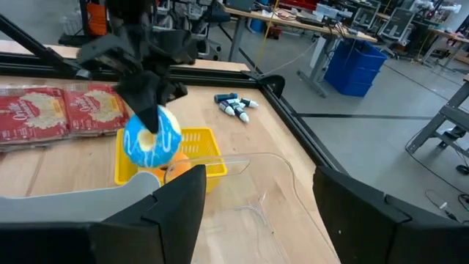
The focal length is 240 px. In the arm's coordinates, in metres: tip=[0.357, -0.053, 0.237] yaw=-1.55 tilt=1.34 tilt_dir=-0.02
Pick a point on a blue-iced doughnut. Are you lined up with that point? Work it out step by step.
Blue-iced doughnut: pixel (152, 138)
Spot straight below the gripper: below the image
Error right in the image ≈ -0.098 m
Error up in the image ≈ 0.178 m
Image right, in the arm's axes = (cos(yaw), sin(yaw)) = (cos(-1.55), sin(-1.55)) = (0.021, -1.000)
Image up, in the arm's axes = (-sin(yaw), cos(yaw)) = (1.000, 0.021)
Move = error right · image right + error up · image up = -0.098 · (0.021, -1.000) + 0.178 · (1.000, 0.021) = (0.176, 0.102) m
Target = tip + move = (0.357, -0.053) + (0.176, 0.102) = (0.533, 0.049) m
Length of the move = √(0.176² + 0.102²) = 0.203 m
Lined up (within 0.02 m)? 0.203 ≥ 0.02, so no
